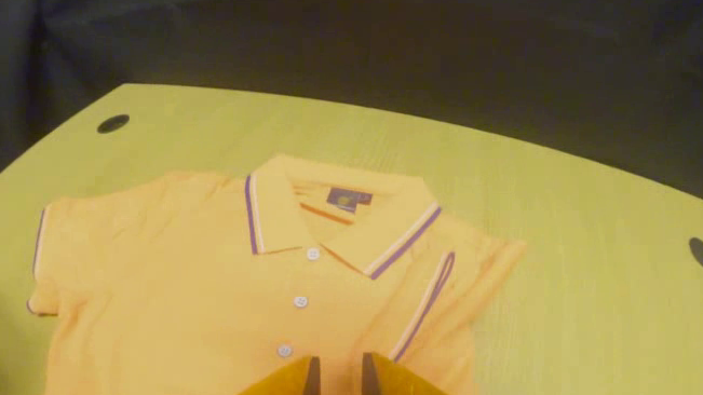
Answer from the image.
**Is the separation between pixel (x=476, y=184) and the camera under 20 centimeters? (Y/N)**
N

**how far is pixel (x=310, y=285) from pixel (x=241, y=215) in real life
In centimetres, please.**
approximately 10.0 centimeters

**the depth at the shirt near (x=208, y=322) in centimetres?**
approximately 20.5 centimeters

